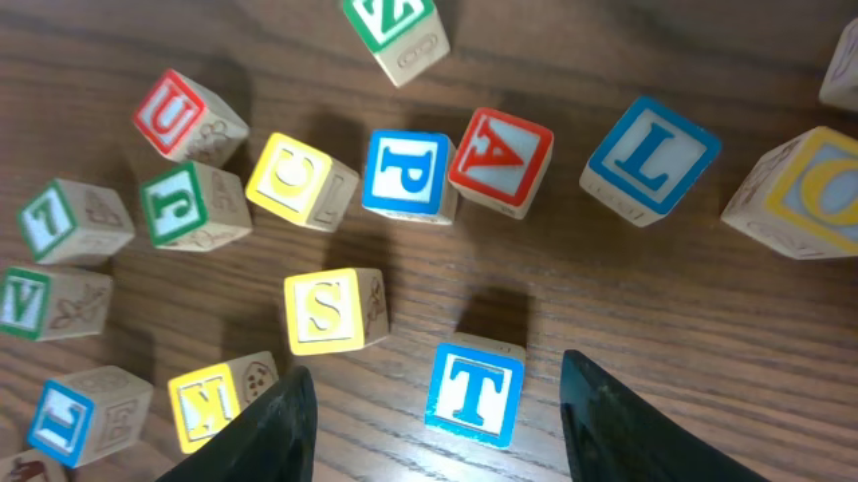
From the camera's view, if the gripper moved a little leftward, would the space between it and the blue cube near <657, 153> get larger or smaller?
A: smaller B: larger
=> B
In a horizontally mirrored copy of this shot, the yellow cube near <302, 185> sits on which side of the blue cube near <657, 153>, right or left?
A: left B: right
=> B
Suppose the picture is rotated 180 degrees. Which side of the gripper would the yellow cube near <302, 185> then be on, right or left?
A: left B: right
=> B
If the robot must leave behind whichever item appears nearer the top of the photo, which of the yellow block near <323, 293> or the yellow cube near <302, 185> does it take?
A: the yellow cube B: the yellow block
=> B
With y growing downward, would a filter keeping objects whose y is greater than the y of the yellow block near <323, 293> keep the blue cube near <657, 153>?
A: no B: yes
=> A
